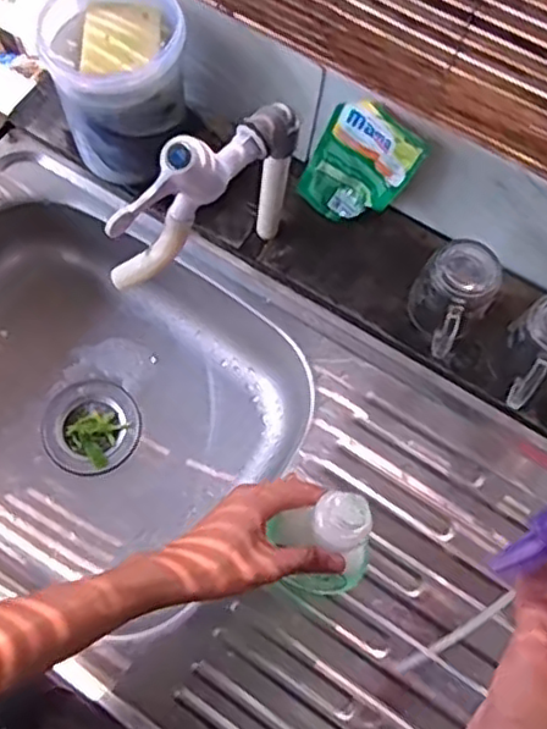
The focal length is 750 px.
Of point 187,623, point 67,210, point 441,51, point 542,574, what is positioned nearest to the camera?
point 542,574

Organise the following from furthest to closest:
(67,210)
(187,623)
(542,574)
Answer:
1. (67,210)
2. (187,623)
3. (542,574)

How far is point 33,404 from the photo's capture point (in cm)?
85.3

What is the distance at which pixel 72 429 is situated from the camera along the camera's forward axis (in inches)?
33.32

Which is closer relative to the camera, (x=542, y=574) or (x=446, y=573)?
(x=542, y=574)

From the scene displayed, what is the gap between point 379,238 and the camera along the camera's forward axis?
79.1 centimetres

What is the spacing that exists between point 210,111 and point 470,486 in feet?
1.538

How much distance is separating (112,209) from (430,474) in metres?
0.438

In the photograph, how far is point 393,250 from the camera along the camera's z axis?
0.787 metres

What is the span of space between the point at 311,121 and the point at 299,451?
33.4cm

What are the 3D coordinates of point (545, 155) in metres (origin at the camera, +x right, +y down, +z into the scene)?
(0.270, -0.210, 0.772)

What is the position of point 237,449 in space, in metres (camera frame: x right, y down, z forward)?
(-0.041, 0.094, 0.824)

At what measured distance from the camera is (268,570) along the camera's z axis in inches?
21.45

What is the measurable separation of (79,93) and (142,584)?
441 mm

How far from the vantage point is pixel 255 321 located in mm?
860

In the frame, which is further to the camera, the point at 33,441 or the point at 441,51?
the point at 33,441

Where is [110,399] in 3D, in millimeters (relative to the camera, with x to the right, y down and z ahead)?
(-191, 41, 860)

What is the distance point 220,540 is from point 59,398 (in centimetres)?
38.7

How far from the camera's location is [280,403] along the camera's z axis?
829 millimetres

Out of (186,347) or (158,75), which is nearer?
(158,75)

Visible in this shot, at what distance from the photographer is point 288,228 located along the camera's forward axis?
2.570 ft

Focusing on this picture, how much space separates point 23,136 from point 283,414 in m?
0.433

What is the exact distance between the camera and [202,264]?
789 millimetres
